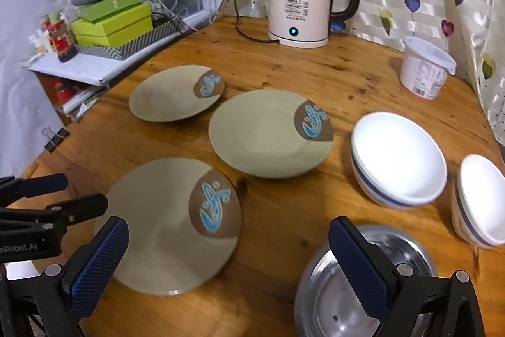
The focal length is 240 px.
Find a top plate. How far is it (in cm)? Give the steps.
Location: (176, 94)
Endpoints: (129, 106), (223, 81)
Size in pixels = sqrt((223 - 129)^2 + (106 - 81)^2) = 97 px
Actual size: about 15.0 cm
Depth = focal length * actual size / size in pixels = 240 * 15.0 / 97 = 37.1 cm
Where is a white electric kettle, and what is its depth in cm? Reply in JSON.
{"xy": [300, 13], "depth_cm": 41.7}
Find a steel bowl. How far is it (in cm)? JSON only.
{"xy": [334, 328], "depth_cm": 13.9}
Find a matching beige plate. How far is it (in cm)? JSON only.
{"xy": [180, 208], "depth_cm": 23.5}
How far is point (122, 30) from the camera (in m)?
0.51
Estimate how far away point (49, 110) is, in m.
0.95
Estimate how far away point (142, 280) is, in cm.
17.9
